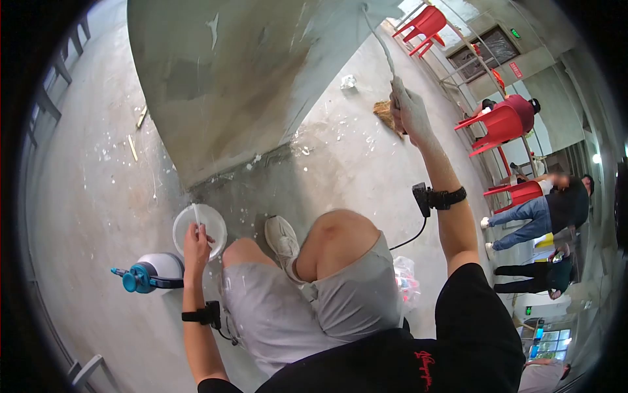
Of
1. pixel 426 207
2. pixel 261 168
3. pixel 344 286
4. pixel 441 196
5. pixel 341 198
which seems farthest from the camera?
pixel 341 198

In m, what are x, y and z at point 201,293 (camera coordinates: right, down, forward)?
(-0.270, 0.186, 0.348)

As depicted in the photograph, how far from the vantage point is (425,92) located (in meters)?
1.79

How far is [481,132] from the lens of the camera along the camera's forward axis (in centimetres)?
246.2

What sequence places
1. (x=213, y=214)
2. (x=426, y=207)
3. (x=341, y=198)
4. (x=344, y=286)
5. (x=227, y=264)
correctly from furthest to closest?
(x=341, y=198)
(x=213, y=214)
(x=227, y=264)
(x=426, y=207)
(x=344, y=286)

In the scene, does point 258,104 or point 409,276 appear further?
point 409,276

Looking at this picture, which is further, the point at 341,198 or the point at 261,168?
the point at 341,198

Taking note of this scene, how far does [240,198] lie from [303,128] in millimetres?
466

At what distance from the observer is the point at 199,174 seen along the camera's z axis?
0.59 metres

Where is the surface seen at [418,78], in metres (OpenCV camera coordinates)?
(1.117, -1.551, 1.852)

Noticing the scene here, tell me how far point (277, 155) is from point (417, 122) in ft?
2.15

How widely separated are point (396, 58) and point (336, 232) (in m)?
2.52

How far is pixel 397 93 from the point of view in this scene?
0.30 m

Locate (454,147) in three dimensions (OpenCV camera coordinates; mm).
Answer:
(1446, -671, 1845)

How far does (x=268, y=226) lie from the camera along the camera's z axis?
0.72m

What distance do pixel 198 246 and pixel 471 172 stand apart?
2.65 m

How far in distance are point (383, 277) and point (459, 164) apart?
85.66 inches

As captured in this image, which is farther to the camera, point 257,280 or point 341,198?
point 341,198

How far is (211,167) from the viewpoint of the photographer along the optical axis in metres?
0.61

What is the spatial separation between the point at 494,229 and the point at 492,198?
17.96 inches

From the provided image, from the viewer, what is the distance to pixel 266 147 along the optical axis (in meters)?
0.77

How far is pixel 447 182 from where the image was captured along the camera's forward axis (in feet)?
1.04

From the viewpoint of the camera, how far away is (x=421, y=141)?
1.040ft
